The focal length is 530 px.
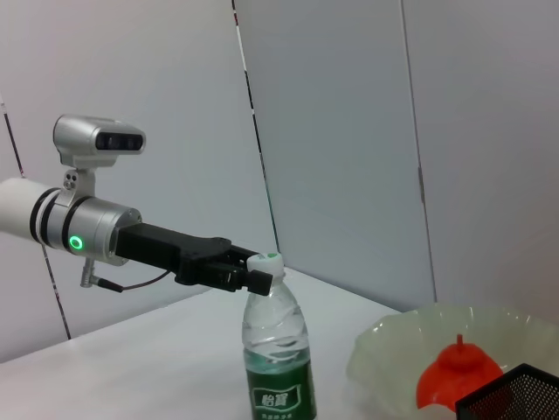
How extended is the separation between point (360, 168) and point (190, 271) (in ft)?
1.27

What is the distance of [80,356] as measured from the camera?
2.641 ft

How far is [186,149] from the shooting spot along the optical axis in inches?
37.46

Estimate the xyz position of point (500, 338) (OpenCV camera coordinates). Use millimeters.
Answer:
(237, 139, 586)

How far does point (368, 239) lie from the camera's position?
2.640 feet

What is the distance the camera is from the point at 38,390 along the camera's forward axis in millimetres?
719

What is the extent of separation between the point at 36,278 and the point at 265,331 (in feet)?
1.83

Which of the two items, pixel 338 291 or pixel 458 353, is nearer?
pixel 458 353

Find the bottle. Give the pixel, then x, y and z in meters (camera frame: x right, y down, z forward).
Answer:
(278, 349), at (-0.006, 0.116, 0.445)

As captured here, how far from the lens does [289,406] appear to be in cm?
44.7

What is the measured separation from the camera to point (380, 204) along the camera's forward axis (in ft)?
2.49

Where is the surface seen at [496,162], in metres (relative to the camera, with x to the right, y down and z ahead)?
(0.228, -0.053, 0.575)

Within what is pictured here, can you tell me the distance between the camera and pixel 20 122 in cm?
82.0

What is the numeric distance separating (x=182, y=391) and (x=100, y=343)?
249mm

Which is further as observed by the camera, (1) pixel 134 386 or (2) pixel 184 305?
(2) pixel 184 305

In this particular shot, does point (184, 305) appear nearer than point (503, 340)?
No

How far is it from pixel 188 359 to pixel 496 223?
441 mm

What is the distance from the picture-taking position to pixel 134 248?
1.588 ft
